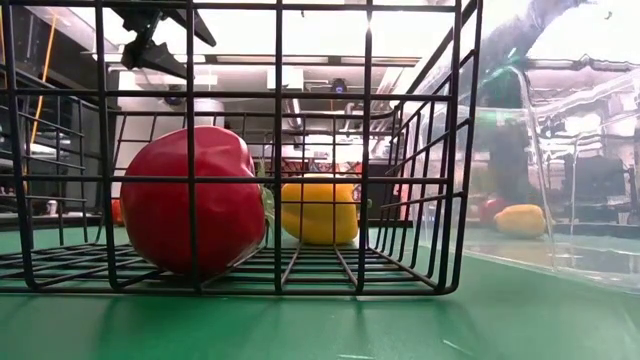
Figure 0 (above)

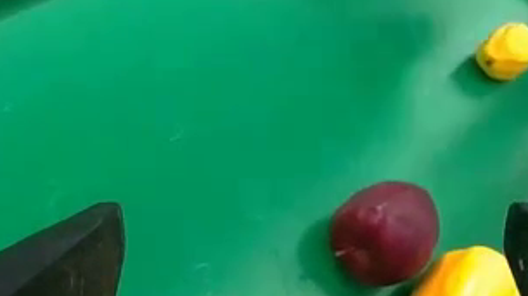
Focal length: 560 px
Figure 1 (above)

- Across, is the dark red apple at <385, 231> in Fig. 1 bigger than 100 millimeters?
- No
